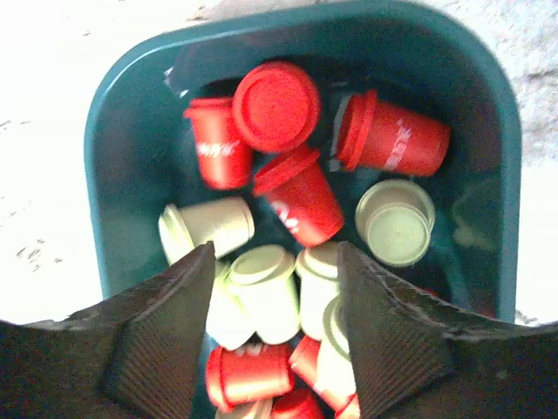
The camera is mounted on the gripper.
Of the surface at [315, 273] and the surface at [374, 349], nearest the camera position is the surface at [374, 349].
Of the surface at [404, 164] and the surface at [85, 28], nearest the camera position is the surface at [404, 164].
Of the surface at [367, 140] and the surface at [30, 336], nearest the camera position is the surface at [30, 336].
From where the picture was taken, the surface at [78, 140] is about 22 centimeters away.
